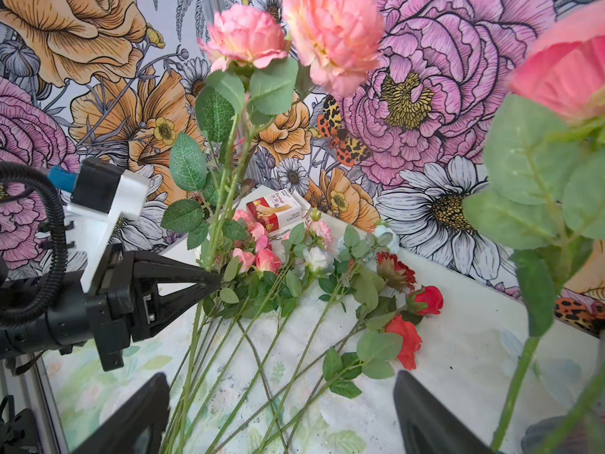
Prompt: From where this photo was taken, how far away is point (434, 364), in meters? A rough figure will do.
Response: Depth: 0.45 m.

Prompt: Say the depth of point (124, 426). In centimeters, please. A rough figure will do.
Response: 6 cm, roughly.

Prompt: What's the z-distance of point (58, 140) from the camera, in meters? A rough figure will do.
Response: Around 0.47 m.

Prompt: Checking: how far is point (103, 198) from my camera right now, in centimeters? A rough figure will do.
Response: Depth: 17 cm.

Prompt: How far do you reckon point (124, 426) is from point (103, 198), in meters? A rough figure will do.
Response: Approximately 0.16 m.

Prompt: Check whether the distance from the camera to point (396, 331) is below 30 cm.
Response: nope

